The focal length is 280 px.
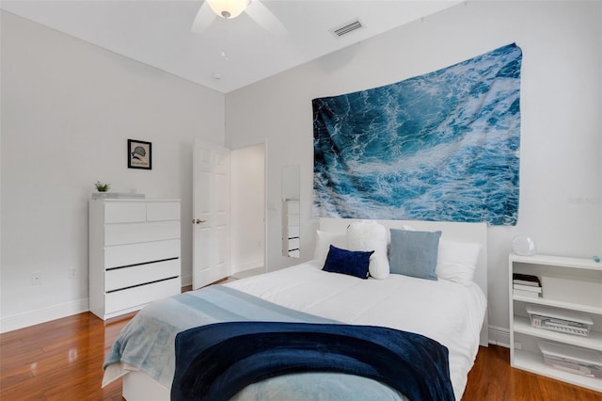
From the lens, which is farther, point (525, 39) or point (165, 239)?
point (165, 239)

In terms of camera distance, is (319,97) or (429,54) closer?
(429,54)

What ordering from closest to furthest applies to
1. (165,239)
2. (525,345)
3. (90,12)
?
1. (525,345)
2. (90,12)
3. (165,239)

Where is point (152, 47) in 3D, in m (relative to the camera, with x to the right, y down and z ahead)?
(-1.68, -1.74, 3.18)

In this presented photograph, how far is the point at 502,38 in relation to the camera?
2312 millimetres

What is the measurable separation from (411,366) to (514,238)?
5.63 ft

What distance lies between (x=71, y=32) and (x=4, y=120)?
44.3 inches

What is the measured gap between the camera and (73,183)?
9.95 ft

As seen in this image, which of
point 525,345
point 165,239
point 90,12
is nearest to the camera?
point 525,345

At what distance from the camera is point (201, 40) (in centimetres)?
304

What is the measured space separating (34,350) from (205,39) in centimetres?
324

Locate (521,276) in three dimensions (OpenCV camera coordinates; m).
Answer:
(1.69, 0.58, 2.14)

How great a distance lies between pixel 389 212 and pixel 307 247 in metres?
1.16

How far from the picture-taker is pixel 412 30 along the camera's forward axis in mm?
2764

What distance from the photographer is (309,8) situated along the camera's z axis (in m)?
2.51

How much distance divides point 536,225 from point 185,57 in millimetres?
3972

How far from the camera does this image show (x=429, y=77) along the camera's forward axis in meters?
2.65

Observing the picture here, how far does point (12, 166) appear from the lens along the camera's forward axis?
2652 millimetres

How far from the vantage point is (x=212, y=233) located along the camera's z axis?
4.05 meters

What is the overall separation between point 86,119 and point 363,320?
11.6 feet

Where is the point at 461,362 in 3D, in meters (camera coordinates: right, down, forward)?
(0.75, 0.75, 1.30)

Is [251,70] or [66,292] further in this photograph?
[251,70]

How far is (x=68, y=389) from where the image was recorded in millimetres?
1792
